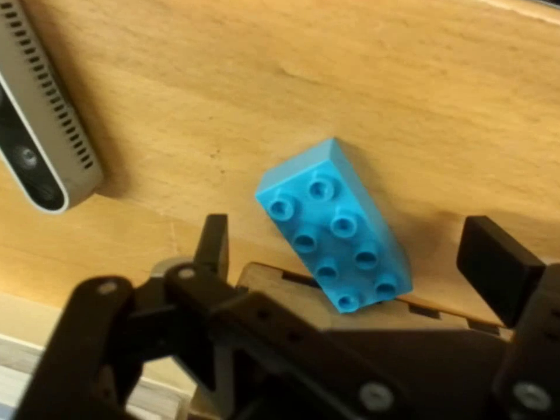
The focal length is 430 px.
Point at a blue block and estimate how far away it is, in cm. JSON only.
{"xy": [311, 194], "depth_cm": 14.5}
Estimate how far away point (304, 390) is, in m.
0.074
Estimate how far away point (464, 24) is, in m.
0.129
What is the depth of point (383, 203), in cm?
16.7
